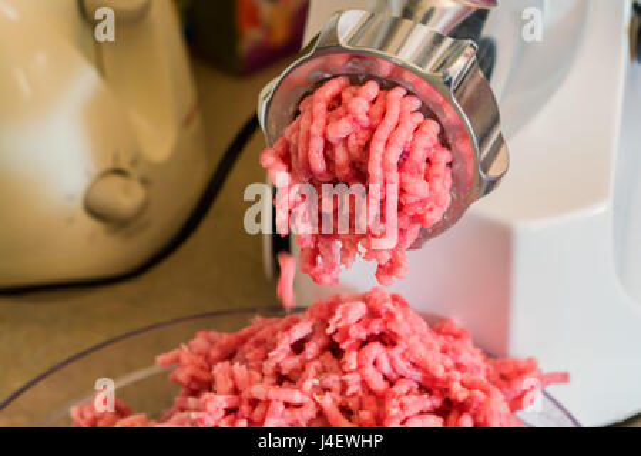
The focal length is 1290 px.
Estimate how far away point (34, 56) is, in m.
0.47
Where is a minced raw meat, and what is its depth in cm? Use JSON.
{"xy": [336, 374], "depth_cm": 39.9}
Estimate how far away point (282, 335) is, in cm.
41.1
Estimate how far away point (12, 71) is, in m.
0.47
